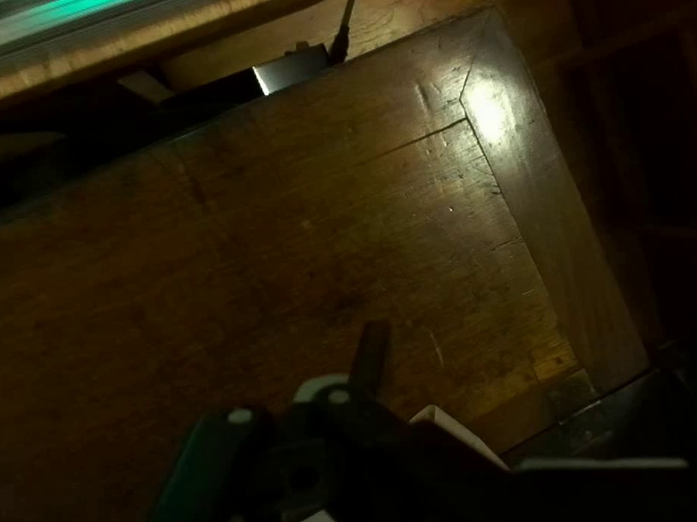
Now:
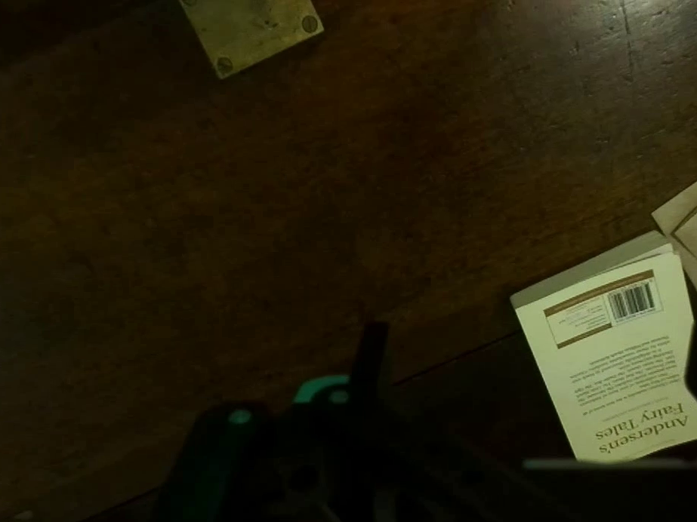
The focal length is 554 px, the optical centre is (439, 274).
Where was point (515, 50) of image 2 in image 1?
[169, 344]
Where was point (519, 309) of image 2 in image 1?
out of view
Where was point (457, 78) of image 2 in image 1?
[110, 373]
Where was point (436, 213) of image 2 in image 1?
[96, 506]
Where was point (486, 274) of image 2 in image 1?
out of view
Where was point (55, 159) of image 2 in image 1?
out of view
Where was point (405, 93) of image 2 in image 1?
[53, 391]
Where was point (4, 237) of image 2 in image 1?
out of view
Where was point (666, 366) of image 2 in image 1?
out of view
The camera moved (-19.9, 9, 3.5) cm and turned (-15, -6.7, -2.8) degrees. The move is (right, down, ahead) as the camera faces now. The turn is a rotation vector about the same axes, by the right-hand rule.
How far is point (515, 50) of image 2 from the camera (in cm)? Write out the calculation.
Match in image 1: (169, 344)
Lens distortion: small
Corrected for the turn = (169, 344) rotated by (15, 6.7, 2.8) degrees = (245, 187)
Shift in x = 245 - 515 = -270 px
Pixels from centre = 245 - 439 = -194 px
Depth = (focal length * move right - pixels from centre * move ahead) / shift = (554 * (-19.9) - (-194) * 3.5) / (-270) = (-11024.6 - (-679)) / (-270) = -10345.6 / (-270) = 38.3 cm
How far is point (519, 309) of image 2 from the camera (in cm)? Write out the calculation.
Match in image 1: out of view, so can't triangulate
Depth by eye ~ 42.1 cm
